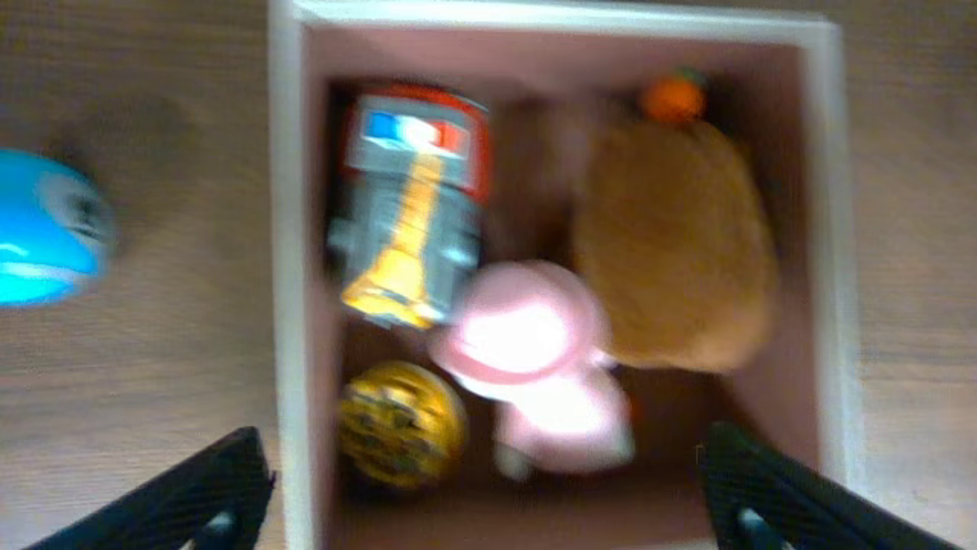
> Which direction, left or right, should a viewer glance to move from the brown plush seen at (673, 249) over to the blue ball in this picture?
Left.
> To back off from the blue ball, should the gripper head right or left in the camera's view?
Right.
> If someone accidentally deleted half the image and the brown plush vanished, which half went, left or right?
Right.
